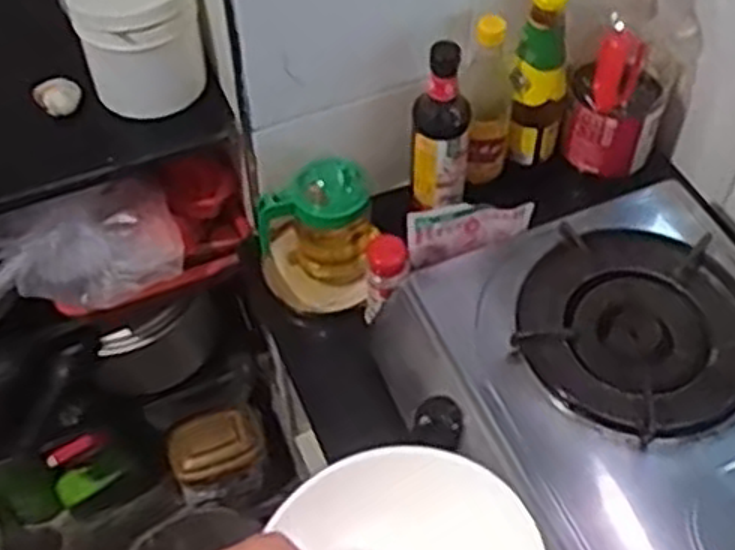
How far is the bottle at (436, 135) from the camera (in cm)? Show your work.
Opposite edges: (442, 39), (440, 207)
True size: about 18.3 cm
Size in the image = sqrt((442 - 440)^2 + (207 - 39)^2) = 168 px
Focal length: about 940 px
Distance = focal length * true size / size in the image = 940 * 18.3 / 168 = 102.4 cm
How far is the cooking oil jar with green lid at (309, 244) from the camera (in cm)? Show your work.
Opposite edges: (317, 159), (317, 314)
True size: about 17.1 cm
Size in the image = 314 - 159 = 155 px
Distance = focal length * true size / size in the image = 940 * 17.1 / 155 = 103.7 cm
